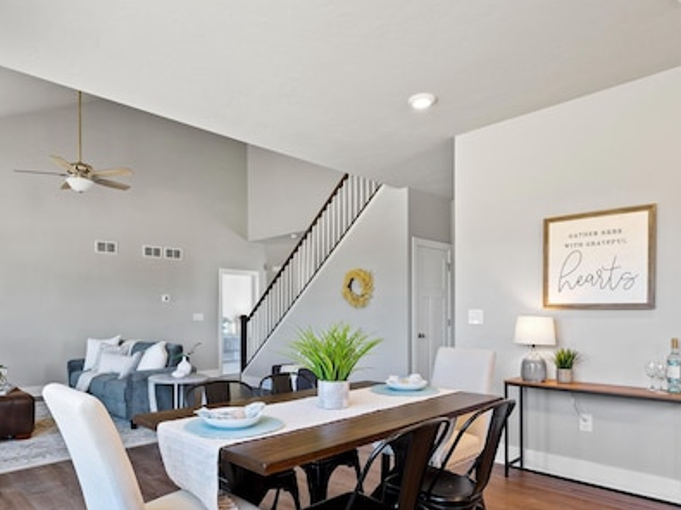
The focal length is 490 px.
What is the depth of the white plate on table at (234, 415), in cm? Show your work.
Edges: (196, 414), (265, 406)
Real span ~ 27.3 cm
Apparent span = sqrt((265 - 196)**2 + (414 - 406)**2) = 69 px
Distance = focal length * real span / apparent span = 490 * 27.3 / 69 = 193.9 cm
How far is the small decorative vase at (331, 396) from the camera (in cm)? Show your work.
Edges: (317, 395), (349, 395)
Real span ~ 15.1 cm
Apparent span = 349 - 317 = 32 px
Distance = focal length * real span / apparent span = 490 * 15.1 / 32 = 231.2 cm
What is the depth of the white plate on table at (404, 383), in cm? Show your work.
Edges: (386, 384), (427, 381)
Real span ~ 23.2 cm
Apparent span = sqrt((427 - 386)**2 + (384 - 381)**2) = 41 px
Distance = focal length * real span / apparent span = 490 * 23.2 / 41 = 277.3 cm
